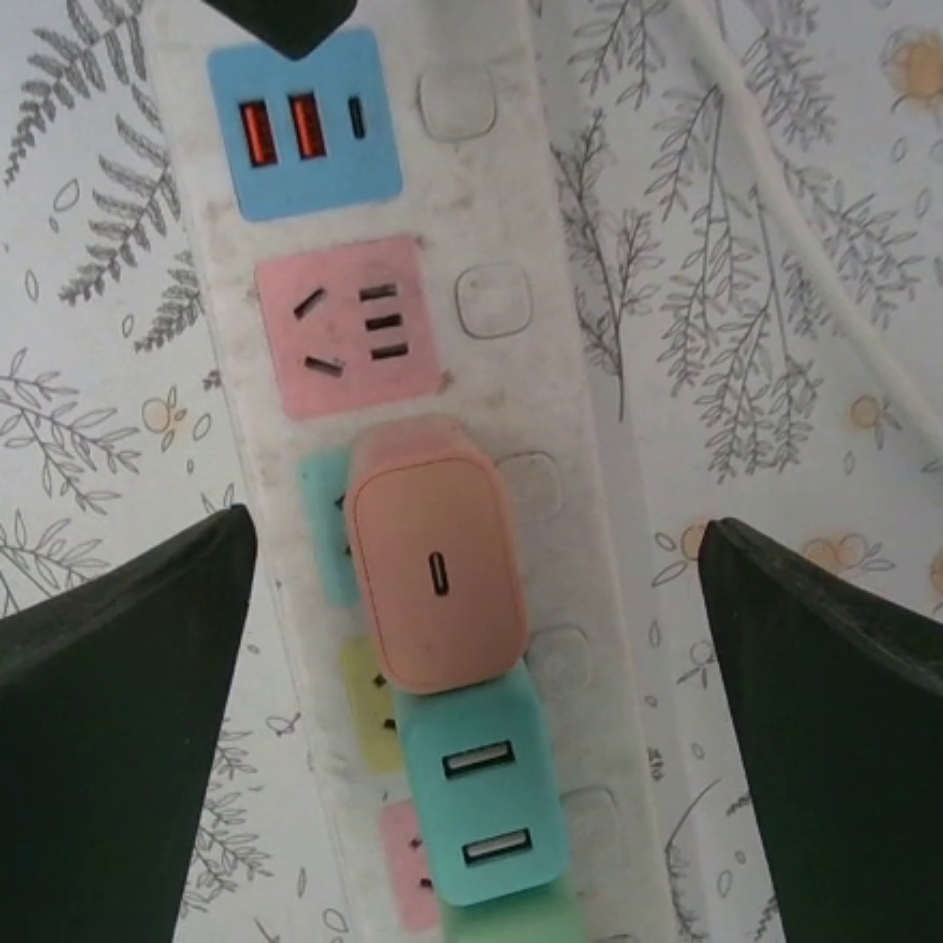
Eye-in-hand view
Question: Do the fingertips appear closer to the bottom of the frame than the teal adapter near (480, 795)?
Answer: No.

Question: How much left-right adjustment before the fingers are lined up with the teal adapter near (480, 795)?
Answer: Looks like 0.001 m right.

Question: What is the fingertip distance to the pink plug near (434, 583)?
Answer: It's 0.012 m.

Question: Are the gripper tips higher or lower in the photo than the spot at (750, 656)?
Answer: The gripper tips are higher in the photo.

